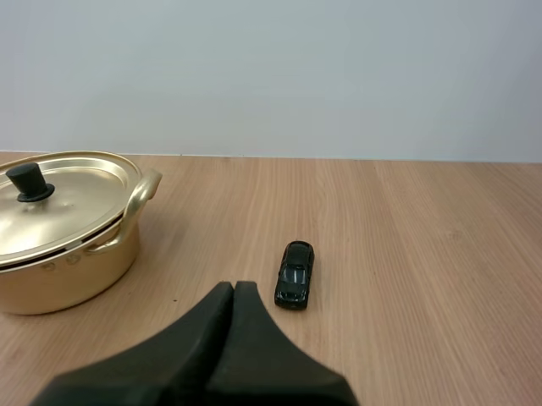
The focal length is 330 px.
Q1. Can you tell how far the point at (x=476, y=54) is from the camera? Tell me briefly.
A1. Seen from the camera, the point at (x=476, y=54) lies at a depth of 394 millimetres.

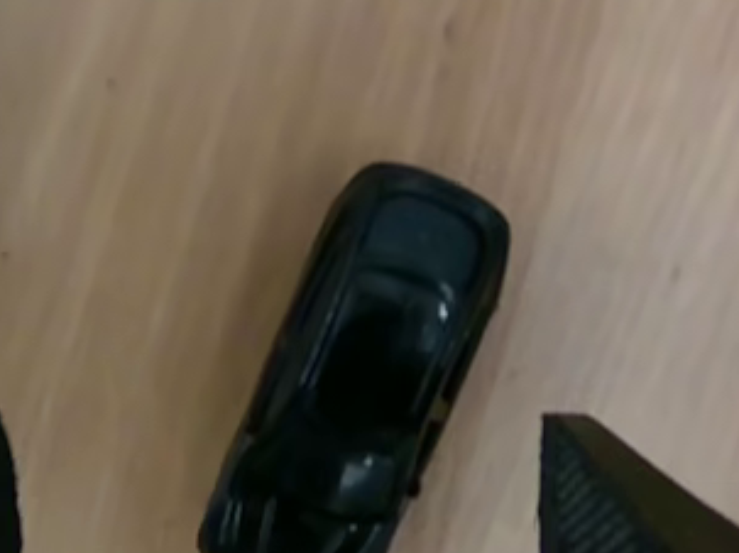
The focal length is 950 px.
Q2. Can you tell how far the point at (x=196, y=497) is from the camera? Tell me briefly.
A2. Seen from the camera, the point at (x=196, y=497) lies at a depth of 155 millimetres.

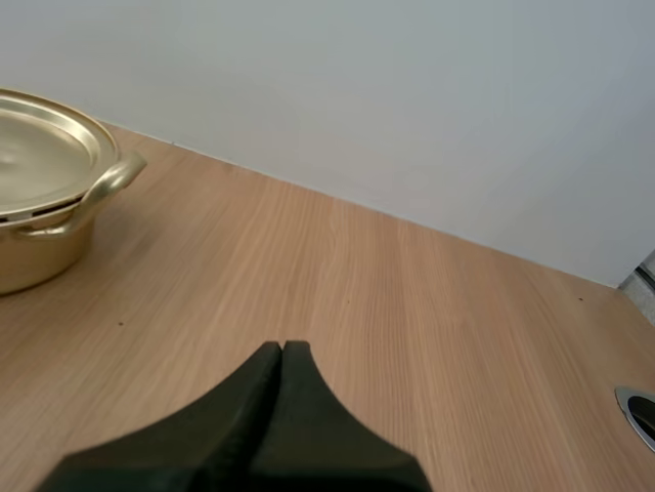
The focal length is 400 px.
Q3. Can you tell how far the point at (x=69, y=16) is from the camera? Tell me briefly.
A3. Seen from the camera, the point at (x=69, y=16) lies at a depth of 404 millimetres.

